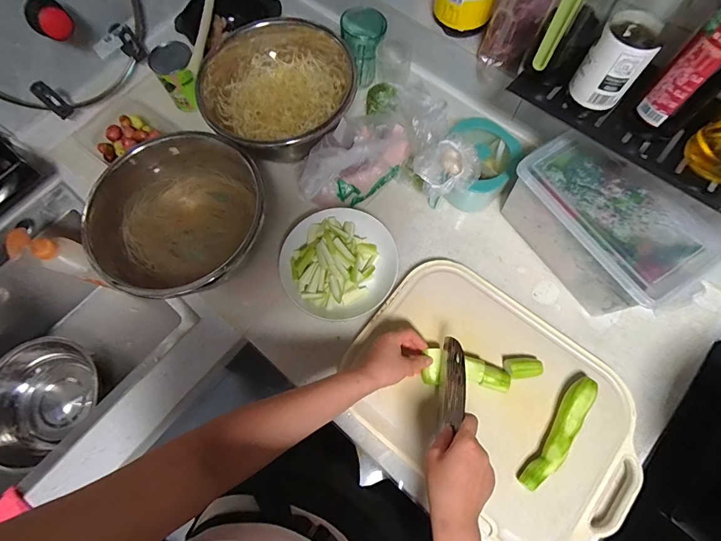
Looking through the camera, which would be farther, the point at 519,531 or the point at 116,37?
the point at 116,37

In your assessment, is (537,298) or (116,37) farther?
(116,37)

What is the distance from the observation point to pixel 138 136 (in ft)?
2.430

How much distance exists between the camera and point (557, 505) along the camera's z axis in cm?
52.2

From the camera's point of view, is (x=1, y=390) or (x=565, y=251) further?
(x=1, y=390)

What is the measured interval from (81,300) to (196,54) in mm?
597

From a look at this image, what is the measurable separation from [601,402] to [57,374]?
3.489 ft

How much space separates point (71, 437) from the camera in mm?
602

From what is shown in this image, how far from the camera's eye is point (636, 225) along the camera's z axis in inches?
20.35

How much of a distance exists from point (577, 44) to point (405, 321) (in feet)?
1.444

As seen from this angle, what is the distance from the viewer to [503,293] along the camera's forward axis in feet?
2.098

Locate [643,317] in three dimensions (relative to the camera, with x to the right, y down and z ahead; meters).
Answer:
(0.472, 0.078, 0.620)

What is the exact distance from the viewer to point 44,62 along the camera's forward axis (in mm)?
727

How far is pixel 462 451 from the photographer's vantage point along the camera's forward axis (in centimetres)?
41.5

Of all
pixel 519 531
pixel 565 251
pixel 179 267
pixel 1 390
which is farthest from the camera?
pixel 1 390

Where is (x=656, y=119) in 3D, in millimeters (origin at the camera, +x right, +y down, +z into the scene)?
(349, -178, 438)

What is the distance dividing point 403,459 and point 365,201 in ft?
1.488

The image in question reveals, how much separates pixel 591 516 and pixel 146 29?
3.729 feet

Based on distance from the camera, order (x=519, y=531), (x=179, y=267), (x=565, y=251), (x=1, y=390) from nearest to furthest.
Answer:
1. (x=519, y=531)
2. (x=565, y=251)
3. (x=179, y=267)
4. (x=1, y=390)

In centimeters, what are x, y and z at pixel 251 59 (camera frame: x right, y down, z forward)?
(-21.5, -41.8, 73.7)

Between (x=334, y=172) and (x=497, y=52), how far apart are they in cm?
31.5

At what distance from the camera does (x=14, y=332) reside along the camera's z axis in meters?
0.785

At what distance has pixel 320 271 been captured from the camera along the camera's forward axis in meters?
0.629
